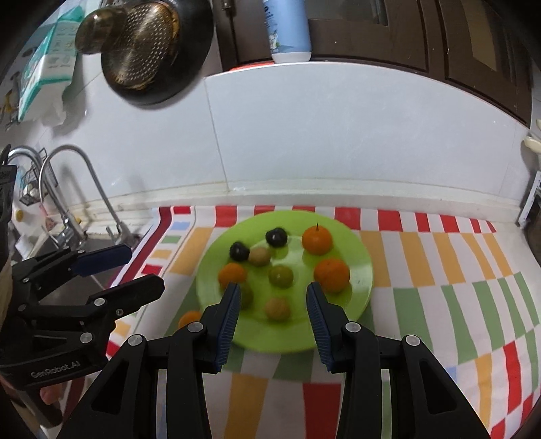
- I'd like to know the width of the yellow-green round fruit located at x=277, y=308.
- Approx. 0.026m
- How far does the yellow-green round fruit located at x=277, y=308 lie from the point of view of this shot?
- Approx. 0.200m
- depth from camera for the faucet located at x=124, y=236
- Approx. 0.343m
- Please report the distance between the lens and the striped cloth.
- Approx. 0.208m
